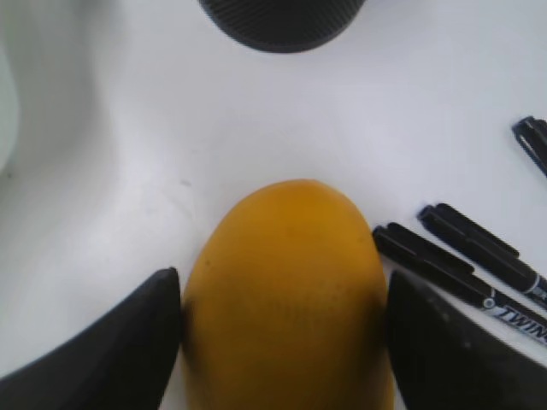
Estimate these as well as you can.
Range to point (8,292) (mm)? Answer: 147 millimeters.
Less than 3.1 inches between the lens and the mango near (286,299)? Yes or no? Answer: No.
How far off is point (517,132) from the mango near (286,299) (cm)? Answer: 13.1 centimeters.
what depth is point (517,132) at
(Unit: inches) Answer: 6.9 inches.
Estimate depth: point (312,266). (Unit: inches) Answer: 4.2 inches.
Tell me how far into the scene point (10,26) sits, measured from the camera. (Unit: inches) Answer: 6.2 inches.
